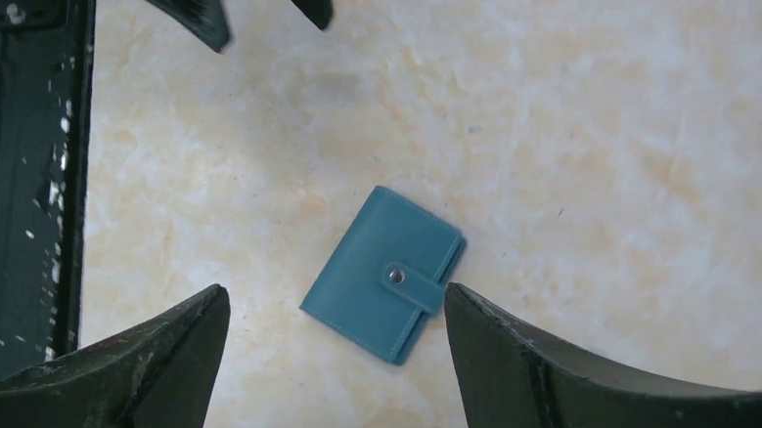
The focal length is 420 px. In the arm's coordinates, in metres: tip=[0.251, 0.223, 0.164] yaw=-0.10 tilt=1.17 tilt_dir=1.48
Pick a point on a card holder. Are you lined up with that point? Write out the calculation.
Card holder: pixel (374, 297)
Spot straight below the gripper: (339, 329)
Offset right in the image ≈ 0.023 m
Offset up in the image ≈ 0.021 m
Image right, in the arm's axes = (cos(yaw), sin(yaw)) = (cos(-0.10), sin(-0.10)) = (0.995, -0.100)
Image up, in the arm's axes = (-sin(yaw), cos(yaw)) = (0.100, 0.995)
Move = offset right * image right + offset up * image up = 0.023 * (0.995, -0.100) + 0.021 * (0.100, 0.995) = (0.025, 0.019) m
Target = tip + move = (0.251, 0.223) + (0.025, 0.019) = (0.276, 0.242) m
Distance to move = sqrt(0.025^2 + 0.019^2) = 0.031 m
Lined up (within 0.02 m)? 0.031 >= 0.02, so no
